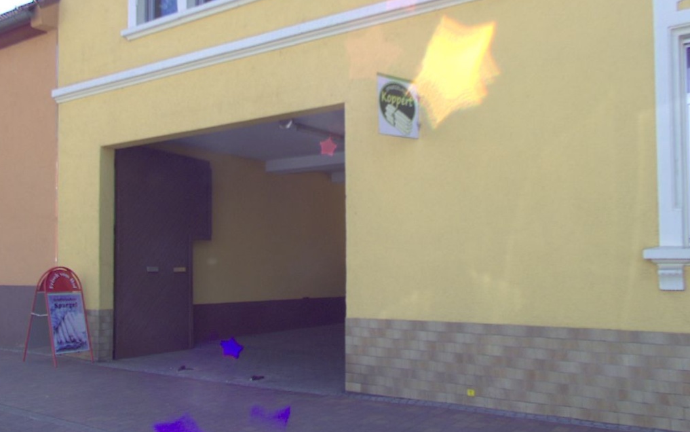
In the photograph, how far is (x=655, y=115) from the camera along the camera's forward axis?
628 cm

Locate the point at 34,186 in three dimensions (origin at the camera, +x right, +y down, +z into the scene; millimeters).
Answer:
(-5197, -490, 10886)

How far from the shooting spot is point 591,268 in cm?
647

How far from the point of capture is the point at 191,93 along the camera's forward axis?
9144mm

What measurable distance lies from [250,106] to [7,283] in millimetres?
5871

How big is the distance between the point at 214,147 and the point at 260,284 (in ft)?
9.76

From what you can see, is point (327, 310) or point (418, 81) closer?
point (418, 81)

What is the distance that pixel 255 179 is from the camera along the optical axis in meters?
14.1

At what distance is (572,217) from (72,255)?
746 centimetres

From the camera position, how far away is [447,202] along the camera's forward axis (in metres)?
7.20

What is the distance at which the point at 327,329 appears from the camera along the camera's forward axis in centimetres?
1453

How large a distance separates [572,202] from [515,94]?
117 centimetres

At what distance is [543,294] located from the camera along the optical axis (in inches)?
263

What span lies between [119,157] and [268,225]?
4.46 metres

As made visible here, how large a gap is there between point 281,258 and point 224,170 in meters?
2.43

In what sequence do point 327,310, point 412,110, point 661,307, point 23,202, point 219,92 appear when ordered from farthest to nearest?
1. point 327,310
2. point 23,202
3. point 219,92
4. point 412,110
5. point 661,307

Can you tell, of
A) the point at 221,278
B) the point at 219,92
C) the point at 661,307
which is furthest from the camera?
the point at 221,278

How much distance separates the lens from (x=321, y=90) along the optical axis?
8.06m

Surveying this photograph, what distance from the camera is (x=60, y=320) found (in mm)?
9506

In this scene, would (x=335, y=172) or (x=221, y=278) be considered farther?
(x=335, y=172)

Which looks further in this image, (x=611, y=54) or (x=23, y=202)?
(x=23, y=202)

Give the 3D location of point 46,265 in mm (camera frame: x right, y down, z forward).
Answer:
(-4924, 780, 10697)

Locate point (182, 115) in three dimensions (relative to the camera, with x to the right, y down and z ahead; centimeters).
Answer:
(-225, -136, 922)
